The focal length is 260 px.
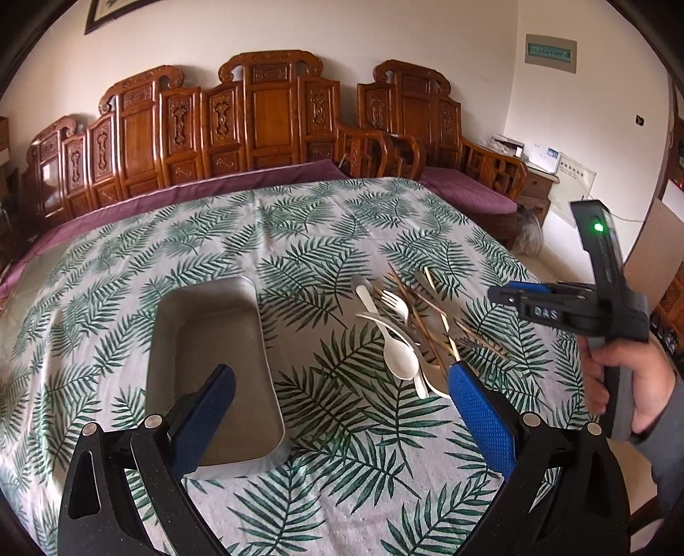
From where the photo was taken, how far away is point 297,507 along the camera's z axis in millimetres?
165

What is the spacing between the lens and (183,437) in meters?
0.07

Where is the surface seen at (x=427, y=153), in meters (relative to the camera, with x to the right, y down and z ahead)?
(0.516, -0.827, 1.365)

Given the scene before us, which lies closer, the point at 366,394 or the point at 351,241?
the point at 366,394

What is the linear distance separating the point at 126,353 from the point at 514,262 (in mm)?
700

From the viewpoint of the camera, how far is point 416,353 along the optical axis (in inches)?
10.75

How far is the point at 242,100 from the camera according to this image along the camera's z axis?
37.88 inches

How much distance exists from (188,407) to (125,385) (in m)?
0.26

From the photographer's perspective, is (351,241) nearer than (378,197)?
Yes

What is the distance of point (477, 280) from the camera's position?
16.21 inches

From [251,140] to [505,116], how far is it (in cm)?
185.8

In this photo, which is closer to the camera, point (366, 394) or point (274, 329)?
point (366, 394)

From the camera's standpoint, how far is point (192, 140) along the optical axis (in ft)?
3.20

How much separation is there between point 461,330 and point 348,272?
0.19 m

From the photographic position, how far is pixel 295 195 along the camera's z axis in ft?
2.04

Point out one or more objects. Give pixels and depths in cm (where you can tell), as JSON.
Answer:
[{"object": "white fork", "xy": [396, 302], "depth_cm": 33.7}, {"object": "tablecloth", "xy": [299, 240], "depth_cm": 46.3}, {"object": "empty metal tray", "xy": [210, 368]}]

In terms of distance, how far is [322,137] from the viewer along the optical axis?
46.32 inches

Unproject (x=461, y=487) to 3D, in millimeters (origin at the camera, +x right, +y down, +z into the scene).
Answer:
(112, 184, 176)
